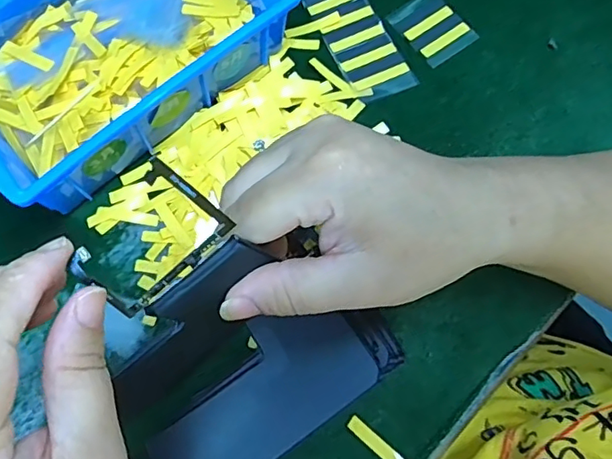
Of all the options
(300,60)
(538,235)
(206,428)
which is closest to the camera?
(538,235)

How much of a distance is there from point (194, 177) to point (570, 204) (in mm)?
195

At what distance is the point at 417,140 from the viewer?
343 mm

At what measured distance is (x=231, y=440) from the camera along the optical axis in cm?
25.1

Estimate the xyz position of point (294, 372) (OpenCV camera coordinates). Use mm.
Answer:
(-8, 65, 257)

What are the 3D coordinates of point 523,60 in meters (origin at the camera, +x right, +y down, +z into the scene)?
(0.144, -0.117, 0.361)

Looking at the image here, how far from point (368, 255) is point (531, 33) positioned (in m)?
0.266

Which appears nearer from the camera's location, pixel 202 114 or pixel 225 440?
pixel 225 440

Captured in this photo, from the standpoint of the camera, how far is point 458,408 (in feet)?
1.001

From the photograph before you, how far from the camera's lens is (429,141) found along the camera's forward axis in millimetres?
344

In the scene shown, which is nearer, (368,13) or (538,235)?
(538,235)

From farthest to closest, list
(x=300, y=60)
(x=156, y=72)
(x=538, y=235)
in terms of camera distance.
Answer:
(x=300, y=60), (x=156, y=72), (x=538, y=235)

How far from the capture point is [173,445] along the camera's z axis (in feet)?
0.799

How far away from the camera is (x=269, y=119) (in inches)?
12.94

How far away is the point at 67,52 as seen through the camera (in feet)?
1.014

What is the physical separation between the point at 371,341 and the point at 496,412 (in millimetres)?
115

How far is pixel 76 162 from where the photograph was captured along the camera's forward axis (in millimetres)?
262

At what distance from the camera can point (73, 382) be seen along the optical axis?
0.157m

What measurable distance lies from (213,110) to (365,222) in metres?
0.179

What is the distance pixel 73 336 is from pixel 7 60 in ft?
0.786

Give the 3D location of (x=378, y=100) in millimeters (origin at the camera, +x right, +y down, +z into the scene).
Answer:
(46, -86, 343)

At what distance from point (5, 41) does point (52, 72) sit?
4.4 centimetres

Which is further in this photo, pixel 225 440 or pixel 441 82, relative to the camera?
pixel 441 82
